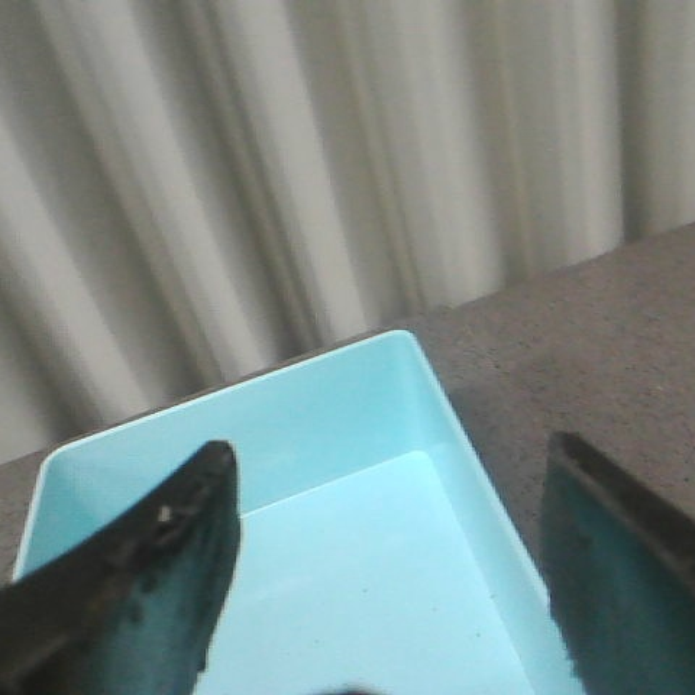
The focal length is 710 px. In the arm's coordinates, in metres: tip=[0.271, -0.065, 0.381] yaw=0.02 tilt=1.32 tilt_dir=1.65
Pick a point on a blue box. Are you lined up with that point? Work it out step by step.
Blue box: pixel (340, 420)
Where the gripper would land if it went straight down: below the image
Error right in the image ≈ -0.071 m
Error up in the image ≈ 0.278 m
Image right, in the arm's axes = (cos(yaw), sin(yaw)) = (cos(0.02), sin(0.02)) = (1.000, 0.020)
Image up, in the arm's axes = (-sin(yaw), cos(yaw)) = (-0.020, 1.000)
Move = error right × image right + error up × image up = -0.071 × (1.000, 0.020) + 0.278 × (-0.020, 1.000) = (-0.077, 0.277) m
Goal = tip + move = (0.271, -0.065) + (-0.077, 0.277) = (0.194, 0.212) m
Length of the move = √((-0.077)² + 0.277²) = 0.288 m
Lined up (within 0.02 m)? 0.288 ≥ 0.02, so no
